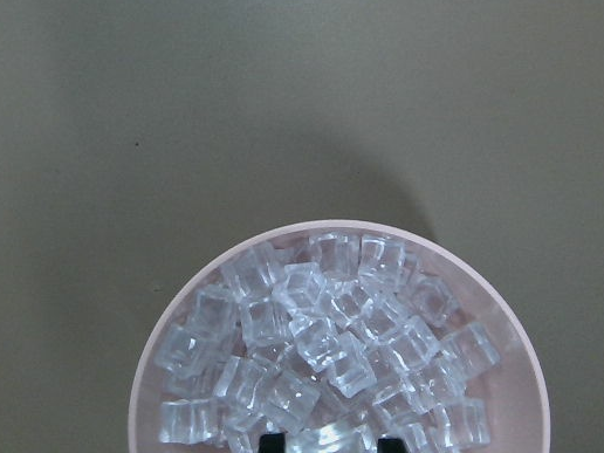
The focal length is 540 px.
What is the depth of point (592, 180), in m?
0.350
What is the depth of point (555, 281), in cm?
35.1
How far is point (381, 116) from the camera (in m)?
0.352
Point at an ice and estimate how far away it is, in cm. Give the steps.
Position in the image: (186, 420)
Edge pixels: (160, 421), (218, 421)
Span in pixels = 218 - 160 = 58 px
Actual span ≈ 3.1 cm
Depth = focal length · actual span / span in pixels = 540 · 3.1 / 58 = 28.9 cm
